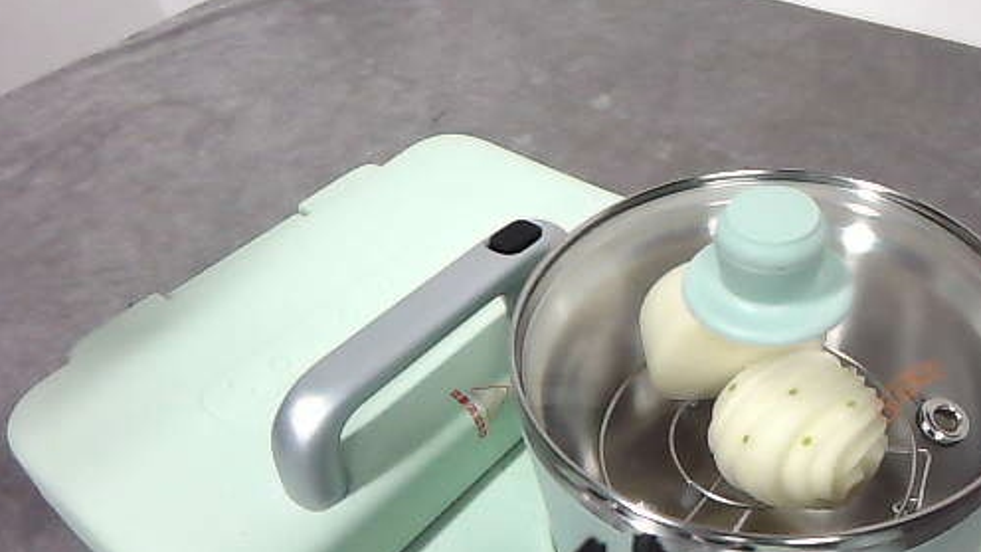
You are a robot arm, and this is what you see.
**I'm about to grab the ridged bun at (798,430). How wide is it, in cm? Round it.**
Roughly 5 cm.

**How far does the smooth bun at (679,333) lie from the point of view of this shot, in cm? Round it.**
Roughly 31 cm.

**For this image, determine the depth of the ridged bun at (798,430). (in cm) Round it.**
Roughly 27 cm.

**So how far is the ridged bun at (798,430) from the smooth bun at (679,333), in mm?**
Roughly 58 mm.

